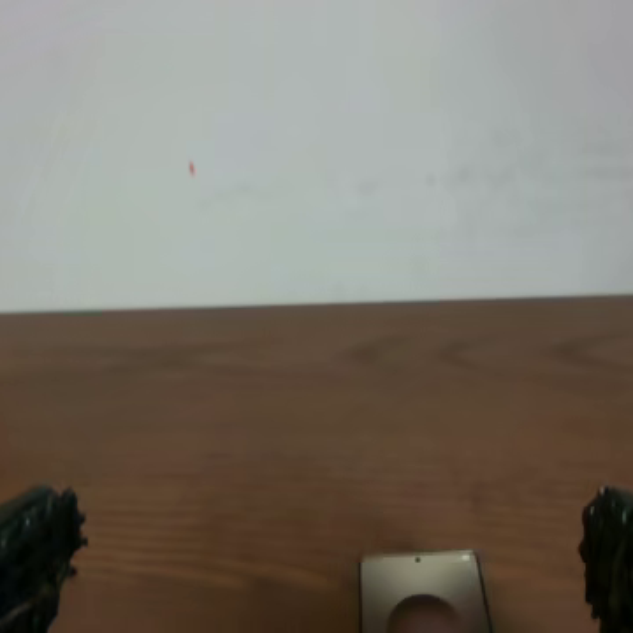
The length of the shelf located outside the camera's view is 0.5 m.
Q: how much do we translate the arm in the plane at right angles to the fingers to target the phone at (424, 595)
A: 57 mm to the right, 234 mm down
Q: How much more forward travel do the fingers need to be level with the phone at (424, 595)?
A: Approx. 167 mm
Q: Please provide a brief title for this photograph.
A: Wooden Surface Beside a Pale Wall
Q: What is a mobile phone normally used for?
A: Making calls and sending messages
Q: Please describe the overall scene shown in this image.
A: A brown wood-grain surface fills the lower part of the view, with a plain, pale surface bearing a small red mark beyond it. A flat, metallic-looking device with rounded corners is partly visible at the bottom edge. Dark, rough-textured gripper fingers appear at the lower left and lower right.
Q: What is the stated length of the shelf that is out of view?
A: 0.5 m
